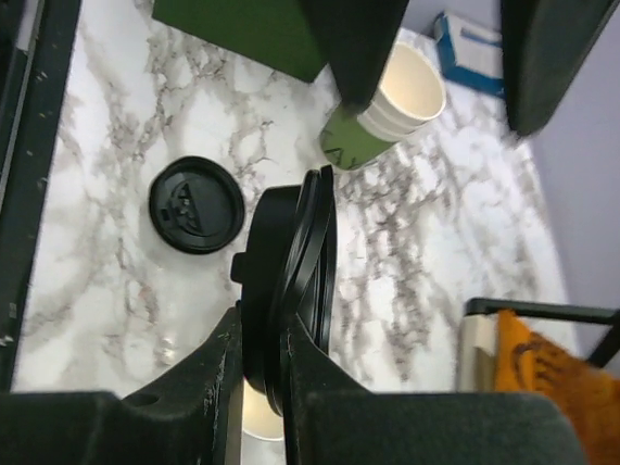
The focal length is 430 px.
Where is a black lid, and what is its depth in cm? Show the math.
Pixel: (195, 198)
Endpoints: (162, 172), (230, 240)
Span in pixels = √((230 − 162)² + (240 − 172)²) = 96 px
Real span ≈ 9.0 cm
Depth = focal length × real span ÷ span in pixels = 430 × 9.0 ÷ 96 = 40.3 cm
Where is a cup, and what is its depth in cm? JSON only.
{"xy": [407, 100], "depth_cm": 41.5}
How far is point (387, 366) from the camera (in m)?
0.474
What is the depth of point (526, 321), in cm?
58.2
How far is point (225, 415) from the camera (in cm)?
7.9
